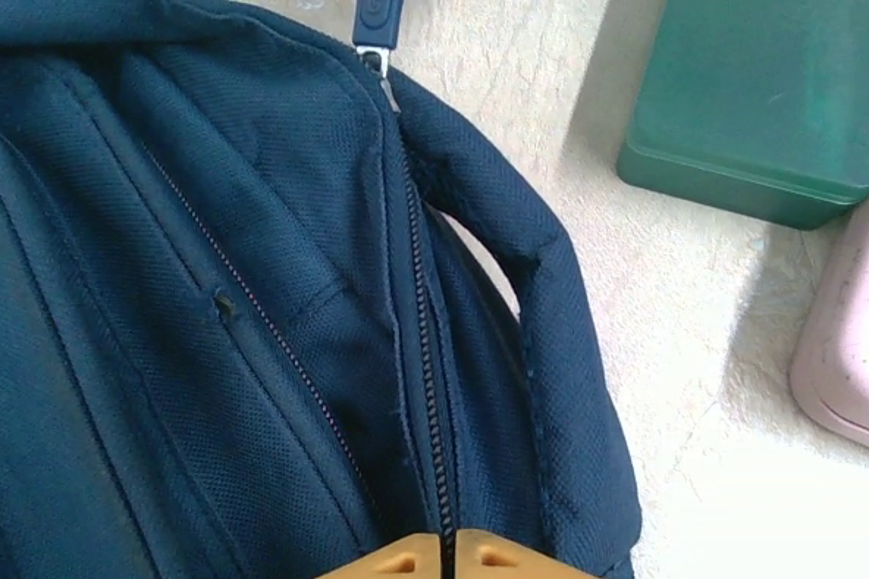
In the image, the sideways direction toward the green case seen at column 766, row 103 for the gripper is right.
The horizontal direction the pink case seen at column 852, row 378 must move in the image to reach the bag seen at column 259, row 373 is left.
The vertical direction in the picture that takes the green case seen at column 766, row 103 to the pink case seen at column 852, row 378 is down.
